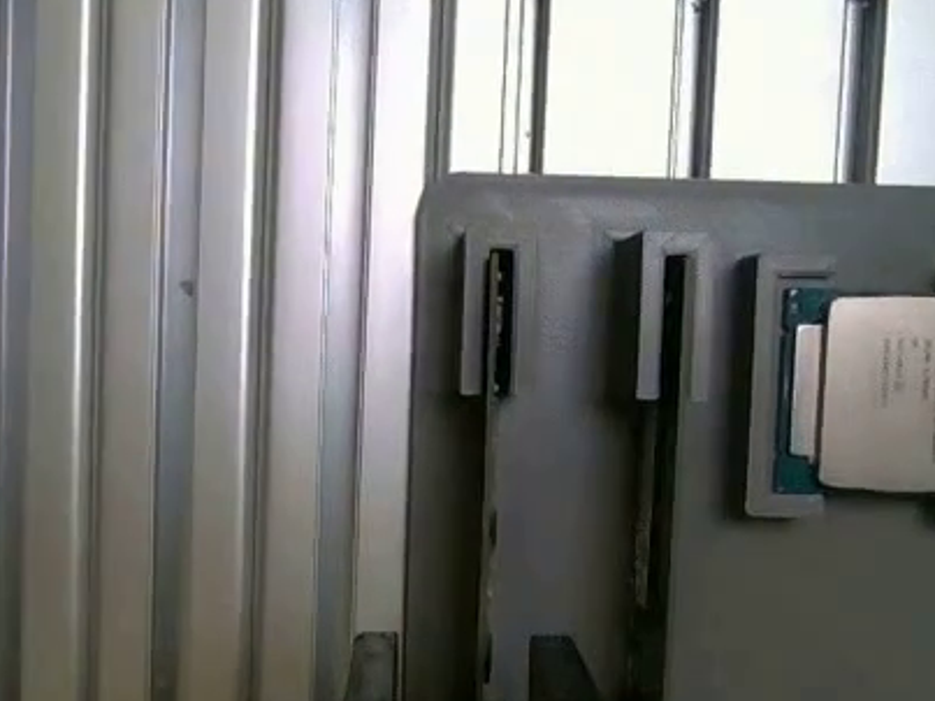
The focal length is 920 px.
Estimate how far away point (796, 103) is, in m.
0.215
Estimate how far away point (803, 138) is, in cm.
21.5
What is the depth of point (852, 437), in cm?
19.7
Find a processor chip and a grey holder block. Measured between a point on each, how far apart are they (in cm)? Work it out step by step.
Processor chip: at (910, 379), depth ~ 19.6 cm
Grey holder block: at (771, 272), depth ~ 19.9 cm
Offset in the image plane ~ 3.7 cm
Depth offset = 19.9 - 19.6 = 0.3 cm
Total distance = sqrt(offset in the image plane**2 + depth offset**2) = sqrt(3.7**2 + 0.3**2) = 3.7 cm
